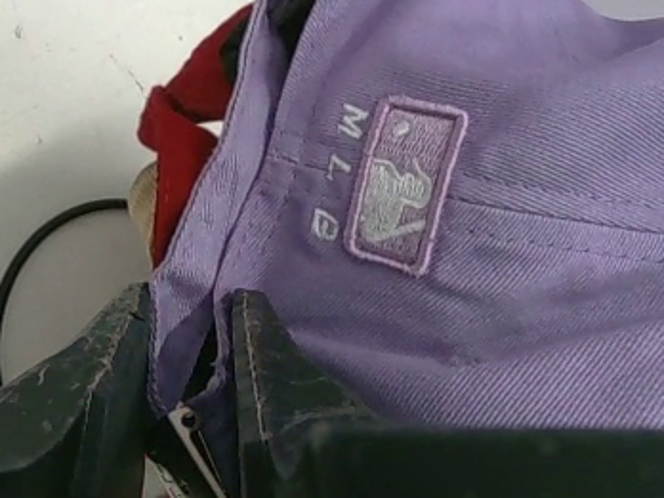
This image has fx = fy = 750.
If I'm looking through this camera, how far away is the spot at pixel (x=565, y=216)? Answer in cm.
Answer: 14.1cm.
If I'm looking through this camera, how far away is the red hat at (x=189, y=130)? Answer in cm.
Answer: 16.3cm.
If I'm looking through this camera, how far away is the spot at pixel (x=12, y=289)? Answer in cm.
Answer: 30.3cm.
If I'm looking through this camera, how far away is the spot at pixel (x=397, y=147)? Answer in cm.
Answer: 15.0cm.
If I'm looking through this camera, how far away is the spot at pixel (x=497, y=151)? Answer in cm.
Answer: 14.6cm.
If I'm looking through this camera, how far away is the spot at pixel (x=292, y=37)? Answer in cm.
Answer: 16.3cm.
